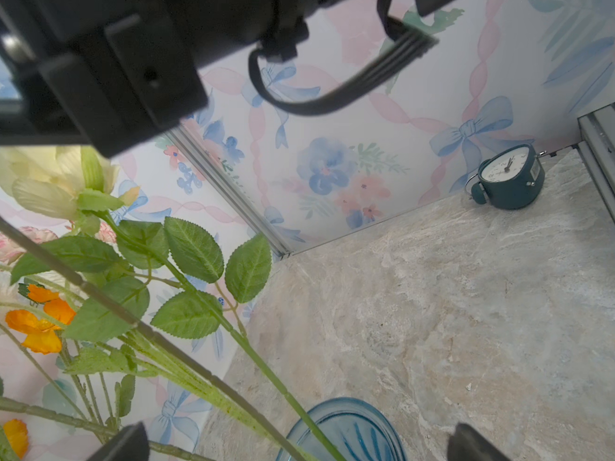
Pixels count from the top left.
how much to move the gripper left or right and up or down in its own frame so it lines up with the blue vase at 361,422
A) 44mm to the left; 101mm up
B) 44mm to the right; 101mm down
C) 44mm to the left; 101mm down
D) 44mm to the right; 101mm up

B

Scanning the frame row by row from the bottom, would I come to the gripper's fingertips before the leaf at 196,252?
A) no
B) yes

B

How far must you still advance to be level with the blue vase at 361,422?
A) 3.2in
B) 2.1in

A

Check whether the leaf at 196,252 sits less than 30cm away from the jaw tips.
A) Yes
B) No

A

